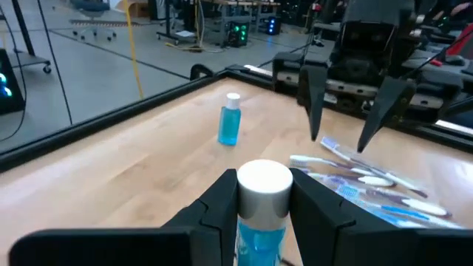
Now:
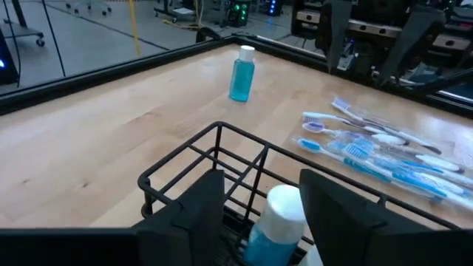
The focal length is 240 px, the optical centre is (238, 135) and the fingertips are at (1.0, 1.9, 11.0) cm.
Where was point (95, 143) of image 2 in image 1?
[82, 203]
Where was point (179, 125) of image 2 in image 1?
[166, 178]
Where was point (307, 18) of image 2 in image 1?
[287, 78]
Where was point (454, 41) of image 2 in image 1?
[427, 101]
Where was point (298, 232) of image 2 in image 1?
out of view
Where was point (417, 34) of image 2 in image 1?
[391, 98]
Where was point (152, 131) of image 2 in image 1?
[139, 185]
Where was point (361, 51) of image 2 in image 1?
[342, 106]
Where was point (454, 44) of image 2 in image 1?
[428, 104]
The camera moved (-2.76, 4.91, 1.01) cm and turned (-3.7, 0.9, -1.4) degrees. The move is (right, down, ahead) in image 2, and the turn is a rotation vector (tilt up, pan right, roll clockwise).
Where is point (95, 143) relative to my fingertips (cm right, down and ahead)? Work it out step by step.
Match in image 1: (82, 203)
Lens distortion: small
With the camera's turn undone = (82, 203) rotated by (3.7, -0.9, 1.4) degrees = (78, 183)
Parallax in y = 183 - 143 = 40 px
Pixels from centre = 183 - 135 = 48 px
Depth = (focal length * move down - pixels from centre * move ahead) / parallax = (240 * 4.91 - 48 * 1.01) / 40 = (1178.4 - 48.48) / 40 = 1129.92 / 40 = 28.2 cm
Right of the camera = (x - centre x) * depth / focal length = (95 - 238) * 28.2 / 240 = -16.8 cm
Down from the camera = (y - centre y) * depth / focal length = (143 - 135) * 28.2 / 240 = 0.9 cm
From the fingertips = (right, down, depth) - fingertips = (-16.8, 0.9, 28.2) - (1.0, 1.9, 11.0) = (-17.8, -1.0, 17.2) cm
Would the fingertips close on that exact spot? no
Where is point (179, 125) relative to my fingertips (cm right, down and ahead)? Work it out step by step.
Match in image 1: (166, 178)
Lens distortion: small
With the camera's turn undone = (166, 178) rotated by (3.7, -0.9, 1.4) degrees = (162, 161)
Parallax in y = 161 - 125 = 36 px
Pixels from centre = 161 - 135 = 26 px
Depth = (focal length * move down - pixels from centre * move ahead) / parallax = (240 * 4.91 - 26 * 1.01) / 36 = (1178.4 - 26.26) / 36 = 1152.14 / 36 = 32.0 cm
Right of the camera = (x - centre x) * depth / focal length = (179 - 238) * 32.0 / 240 = -7.9 cm
Down from the camera = (y - centre y) * depth / focal length = (125 - 135) * 32.0 / 240 = -1.3 cm
From the fingertips = (right, down, depth) - fingertips = (-7.9, -1.3, 32.0) - (1.0, 1.9, 11.0) = (-8.9, -3.2, 21.0) cm
Would the fingertips close on that exact spot? no
